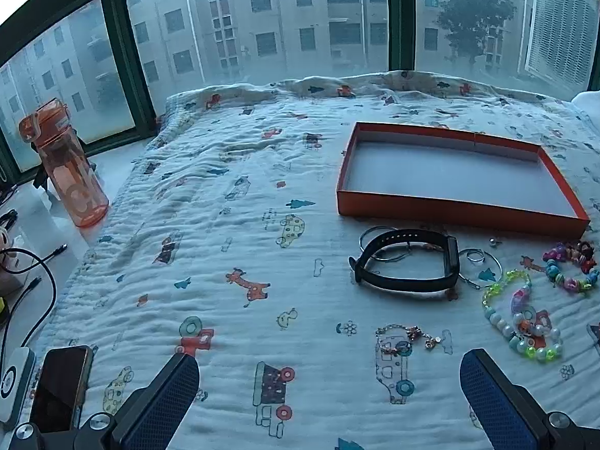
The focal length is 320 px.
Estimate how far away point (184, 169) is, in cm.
44.1
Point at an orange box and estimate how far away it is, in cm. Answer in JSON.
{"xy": [400, 171], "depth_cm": 39.5}
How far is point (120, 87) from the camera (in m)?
0.555
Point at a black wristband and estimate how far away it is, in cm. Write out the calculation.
Position in the image: (437, 239)
Opposite edges: (349, 260), (458, 260)
Size in the image = 458 − 349 = 109 px
Actual size ≈ 9.6 cm
Distance from the camera = focal length × actual size ÷ size in the image = 320 × 9.6 ÷ 109 = 28.2 cm
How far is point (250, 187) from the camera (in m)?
0.395
